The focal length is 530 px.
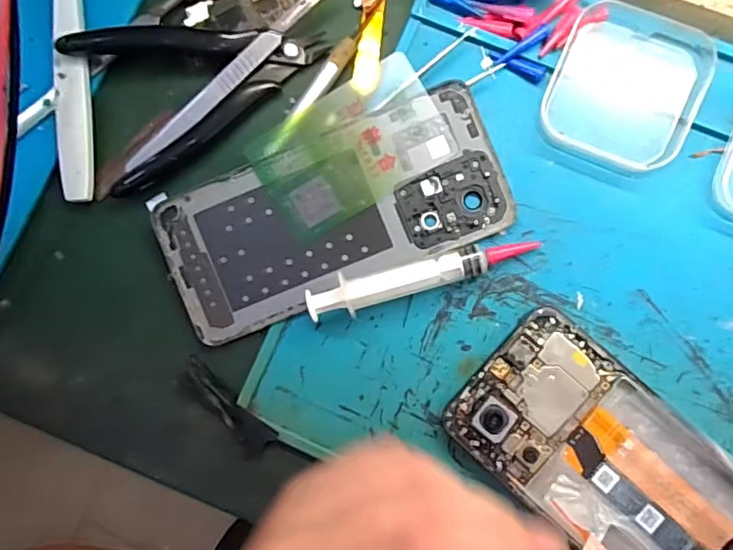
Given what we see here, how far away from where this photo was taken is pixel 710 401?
223 mm

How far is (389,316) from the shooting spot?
0.810 feet

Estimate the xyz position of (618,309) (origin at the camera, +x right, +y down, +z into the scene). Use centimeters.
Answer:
(11.5, 1.6, 23.3)

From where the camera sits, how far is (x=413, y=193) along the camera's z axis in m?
0.245

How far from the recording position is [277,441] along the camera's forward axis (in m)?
0.249

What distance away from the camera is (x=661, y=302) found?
23.0 centimetres

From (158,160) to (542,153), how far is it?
18.2 centimetres

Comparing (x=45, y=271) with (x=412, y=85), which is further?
(x=45, y=271)

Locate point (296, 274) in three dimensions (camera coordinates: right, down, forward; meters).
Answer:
(-0.031, 0.000, 0.251)

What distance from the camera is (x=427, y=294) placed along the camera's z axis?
0.805 feet

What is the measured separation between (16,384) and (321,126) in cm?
18.6

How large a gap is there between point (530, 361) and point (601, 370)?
31mm

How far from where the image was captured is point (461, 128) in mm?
241

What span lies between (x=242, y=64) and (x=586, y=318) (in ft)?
0.652

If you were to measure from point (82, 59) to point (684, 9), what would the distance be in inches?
11.25

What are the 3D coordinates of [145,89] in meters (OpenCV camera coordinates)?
(-0.108, -0.092, 0.278)

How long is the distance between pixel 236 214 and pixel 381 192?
0.222 feet

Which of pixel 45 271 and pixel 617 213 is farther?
pixel 45 271

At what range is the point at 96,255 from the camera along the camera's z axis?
0.273 metres

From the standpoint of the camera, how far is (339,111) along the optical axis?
0.249 meters

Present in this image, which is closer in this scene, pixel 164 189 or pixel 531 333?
pixel 531 333
